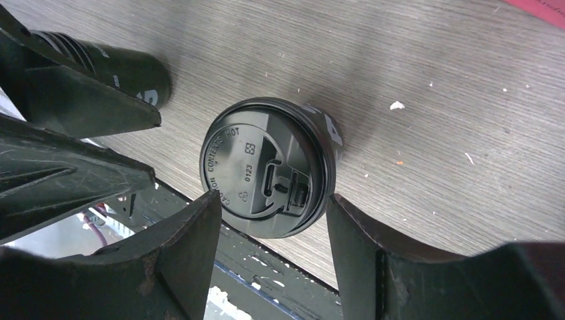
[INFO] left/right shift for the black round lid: 0.8 centimeters to the left.
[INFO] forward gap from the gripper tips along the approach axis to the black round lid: 2.6 centimeters.
